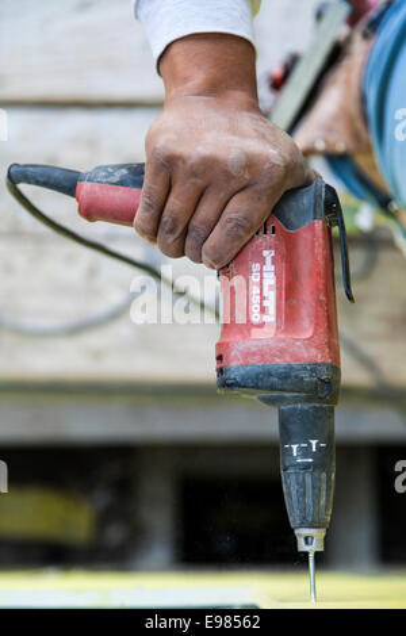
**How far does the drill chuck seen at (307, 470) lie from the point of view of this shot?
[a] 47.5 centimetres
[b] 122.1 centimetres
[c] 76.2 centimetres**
c

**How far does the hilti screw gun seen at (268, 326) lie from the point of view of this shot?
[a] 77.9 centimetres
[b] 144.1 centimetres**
a

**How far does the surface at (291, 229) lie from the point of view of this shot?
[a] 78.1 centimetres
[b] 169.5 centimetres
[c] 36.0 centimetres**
a

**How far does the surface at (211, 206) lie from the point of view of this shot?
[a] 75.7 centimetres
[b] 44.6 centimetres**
a

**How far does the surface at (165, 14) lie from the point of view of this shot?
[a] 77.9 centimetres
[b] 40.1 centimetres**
a

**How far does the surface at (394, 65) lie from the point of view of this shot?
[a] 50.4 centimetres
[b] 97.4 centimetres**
b

